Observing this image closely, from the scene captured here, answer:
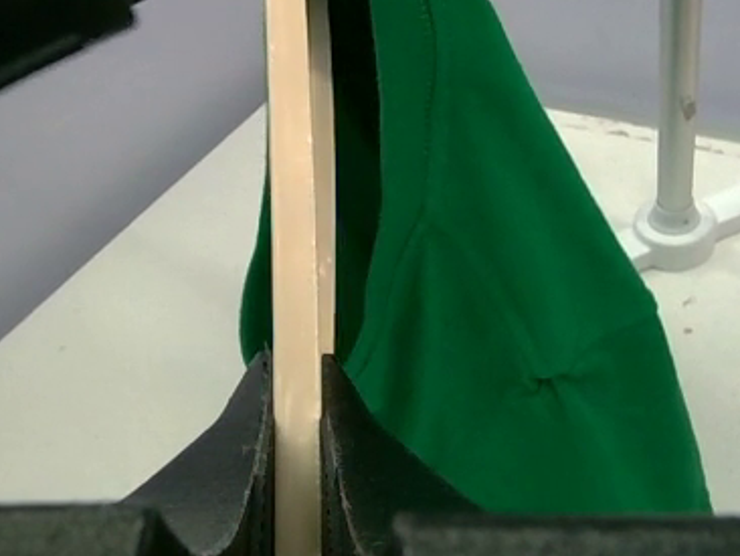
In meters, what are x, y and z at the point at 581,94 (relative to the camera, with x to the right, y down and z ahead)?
(0.212, -0.186, 0.818)

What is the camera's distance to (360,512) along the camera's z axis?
0.08m

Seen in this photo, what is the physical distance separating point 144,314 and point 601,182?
1.439 ft

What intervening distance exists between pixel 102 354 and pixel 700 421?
0.51 metres

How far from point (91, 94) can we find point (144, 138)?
0.09m

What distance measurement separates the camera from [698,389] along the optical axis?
1.807ft

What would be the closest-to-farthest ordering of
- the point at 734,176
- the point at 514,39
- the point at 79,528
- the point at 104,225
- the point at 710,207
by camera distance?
the point at 79,528 < the point at 710,207 < the point at 734,176 < the point at 514,39 < the point at 104,225

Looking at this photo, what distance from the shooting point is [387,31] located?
6.93 inches

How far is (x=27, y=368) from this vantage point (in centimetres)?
74.6

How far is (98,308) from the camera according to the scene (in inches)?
30.83

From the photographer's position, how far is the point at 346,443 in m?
0.10

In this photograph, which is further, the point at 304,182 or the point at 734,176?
the point at 734,176

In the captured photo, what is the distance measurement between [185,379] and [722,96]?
0.54 metres

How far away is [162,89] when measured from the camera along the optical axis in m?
0.91

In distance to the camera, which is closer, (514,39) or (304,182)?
(304,182)

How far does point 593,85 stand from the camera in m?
0.81

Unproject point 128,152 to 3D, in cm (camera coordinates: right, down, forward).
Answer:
(-27.9, -14.5, 89.6)

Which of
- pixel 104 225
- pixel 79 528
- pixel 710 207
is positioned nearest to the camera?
pixel 79 528

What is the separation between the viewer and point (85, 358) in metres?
0.73

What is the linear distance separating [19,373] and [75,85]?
0.31m

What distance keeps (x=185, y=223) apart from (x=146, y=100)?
6.49 inches

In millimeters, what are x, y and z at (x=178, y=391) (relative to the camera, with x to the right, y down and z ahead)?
(-164, 97, 673)

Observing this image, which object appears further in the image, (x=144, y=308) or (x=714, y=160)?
(x=144, y=308)
